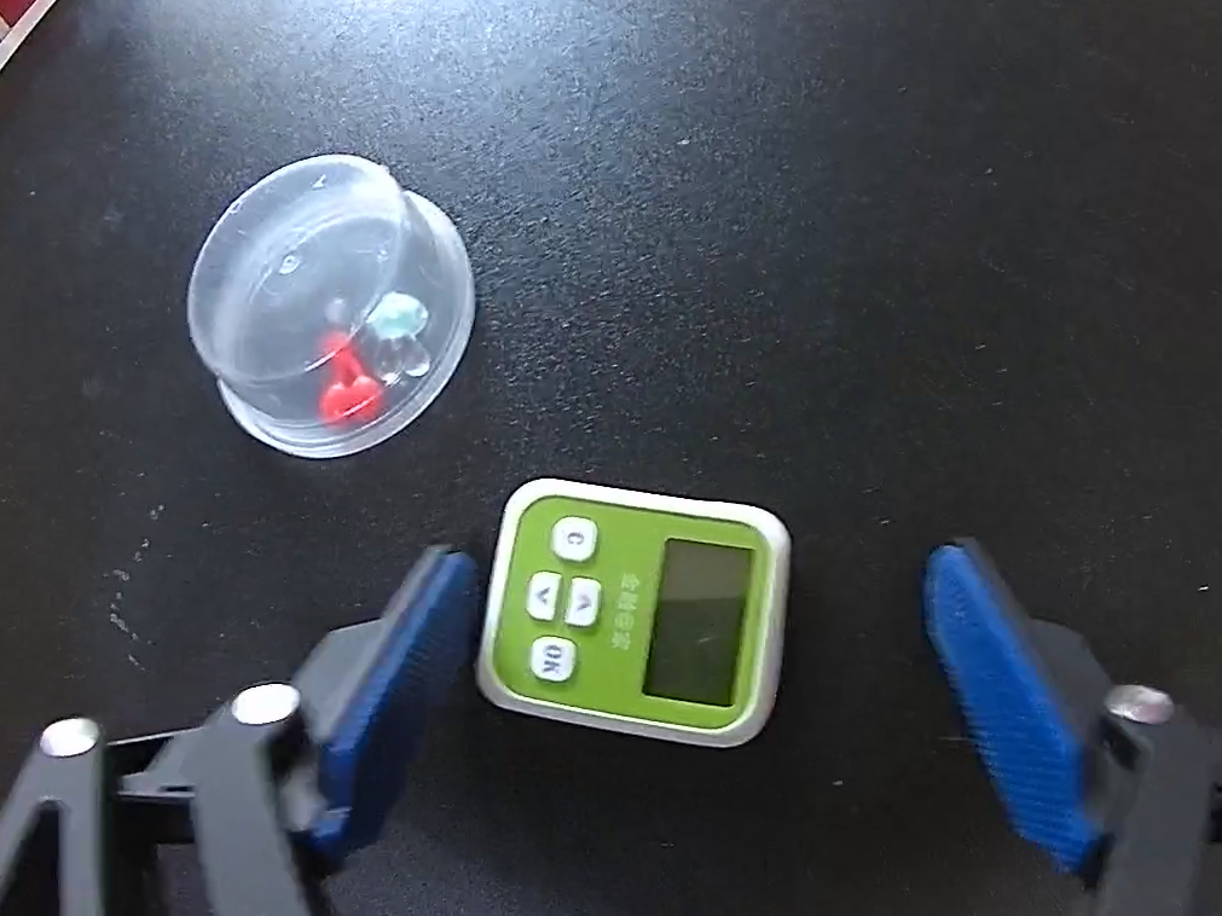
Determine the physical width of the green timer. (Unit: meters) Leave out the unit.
0.047
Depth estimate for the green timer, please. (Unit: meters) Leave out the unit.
0.111
